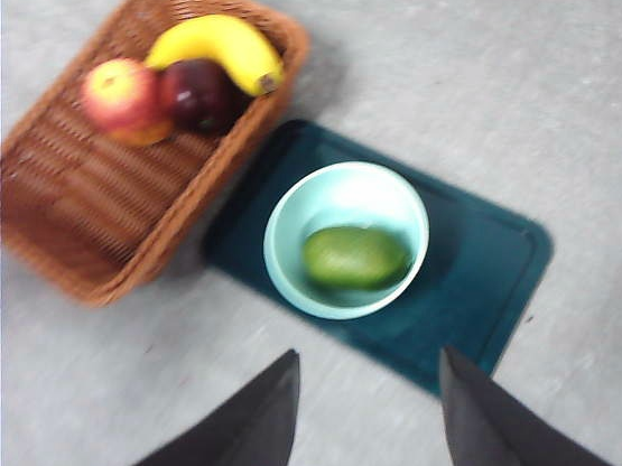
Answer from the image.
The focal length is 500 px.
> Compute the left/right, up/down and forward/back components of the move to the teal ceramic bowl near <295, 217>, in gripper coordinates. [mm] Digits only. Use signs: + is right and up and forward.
(-57, -52, +273)
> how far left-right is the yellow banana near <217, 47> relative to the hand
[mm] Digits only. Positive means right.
-125
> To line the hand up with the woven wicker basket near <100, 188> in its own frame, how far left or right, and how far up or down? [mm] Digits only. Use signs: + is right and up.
(-249, -51)
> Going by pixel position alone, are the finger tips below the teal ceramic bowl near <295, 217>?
yes
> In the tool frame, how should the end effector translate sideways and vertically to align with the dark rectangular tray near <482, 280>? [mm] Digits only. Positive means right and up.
(+91, -101)
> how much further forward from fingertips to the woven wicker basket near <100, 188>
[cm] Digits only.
35.6
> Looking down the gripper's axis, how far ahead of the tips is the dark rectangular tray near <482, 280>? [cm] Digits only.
26.0
